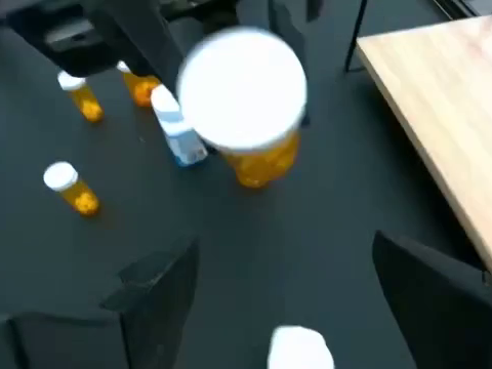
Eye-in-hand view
Weighing the white-capped orange bottle seen at (80, 91) against the white cap seen at (242, 85), the one closer to the hand is the white cap.
In this image, the white bottle seen at (185, 142) sits on the gripper's left.
The approach-axis offset between the TCP and the white bottle seen at (185, 142) is 24.1 cm.
